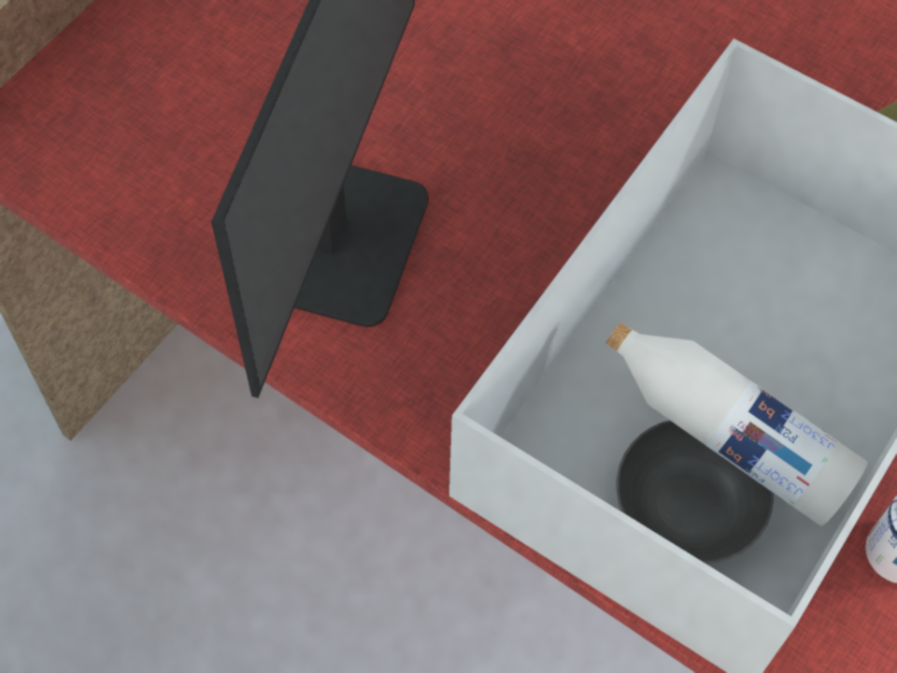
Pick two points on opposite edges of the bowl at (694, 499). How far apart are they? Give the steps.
Real span ~ 17.6 cm
Edges: (625, 451), (754, 542)
Span in pixels = sqrt((754 - 625)**2 + (542 - 451)**2) = 158 px
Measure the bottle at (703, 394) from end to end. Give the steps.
Real span ~ 31.0 cm
Edges: (613, 332), (847, 495)
Span in pixels = sqrt((847 - 613)**2 + (495 - 332)**2) = 285 px
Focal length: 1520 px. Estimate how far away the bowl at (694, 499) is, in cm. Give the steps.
Distance = focal length * real span / span in pixels = 1520 * 17.6 / 158 = 169.3 cm
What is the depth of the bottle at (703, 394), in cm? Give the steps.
Distance = focal length * real span / span in pixels = 1520 * 31.0 / 285 = 165.3 cm
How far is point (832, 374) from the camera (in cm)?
184.6
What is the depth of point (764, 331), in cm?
187.3
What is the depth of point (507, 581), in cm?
266.6
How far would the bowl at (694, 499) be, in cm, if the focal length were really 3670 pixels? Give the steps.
Distance = focal length * real span / span in pixels = 3670 * 17.6 / 158 = 408.8 cm
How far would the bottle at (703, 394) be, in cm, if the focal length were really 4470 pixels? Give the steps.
Distance = focal length * real span / span in pixels = 4470 * 31.0 / 285 = 486.2 cm
